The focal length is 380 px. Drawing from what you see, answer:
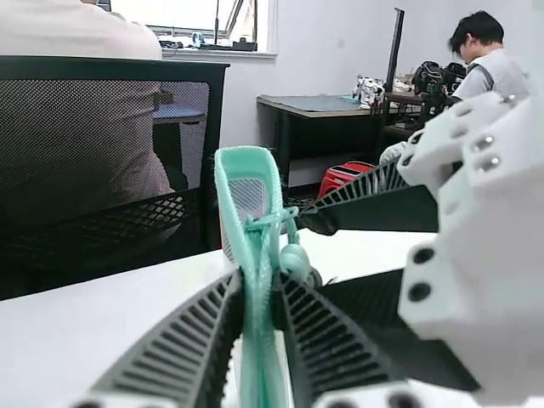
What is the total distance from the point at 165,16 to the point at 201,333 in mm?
2196

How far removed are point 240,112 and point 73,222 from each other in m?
1.667

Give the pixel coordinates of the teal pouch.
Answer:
(247, 195)

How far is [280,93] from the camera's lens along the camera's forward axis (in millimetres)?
2359

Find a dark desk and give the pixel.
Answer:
[314,106]

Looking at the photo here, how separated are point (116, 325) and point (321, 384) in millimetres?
356

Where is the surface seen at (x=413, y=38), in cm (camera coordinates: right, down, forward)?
(96.6, -111.3, 262.3)

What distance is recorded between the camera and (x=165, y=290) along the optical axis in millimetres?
434

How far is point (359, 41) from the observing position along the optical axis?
8.309ft

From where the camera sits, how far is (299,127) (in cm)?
227.0

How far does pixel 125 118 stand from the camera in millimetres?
677

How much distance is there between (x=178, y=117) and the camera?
2.380 ft

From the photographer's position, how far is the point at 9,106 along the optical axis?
0.579 m

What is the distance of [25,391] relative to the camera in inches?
12.46

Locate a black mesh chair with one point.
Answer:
[94,161]

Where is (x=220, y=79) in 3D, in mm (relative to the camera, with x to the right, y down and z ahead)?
(-97, -235, 736)

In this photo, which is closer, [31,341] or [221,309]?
[221,309]

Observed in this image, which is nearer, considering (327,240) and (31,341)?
(31,341)

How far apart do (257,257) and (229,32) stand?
2.234 metres
